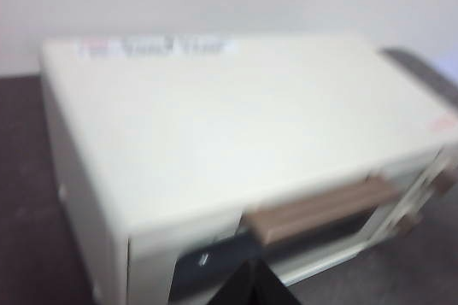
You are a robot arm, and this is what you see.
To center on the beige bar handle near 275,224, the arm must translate right.
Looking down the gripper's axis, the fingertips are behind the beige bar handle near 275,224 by 12 cm.
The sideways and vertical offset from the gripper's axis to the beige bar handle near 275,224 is 1 cm to the right and 4 cm down.
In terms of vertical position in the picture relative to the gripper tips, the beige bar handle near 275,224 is further up.
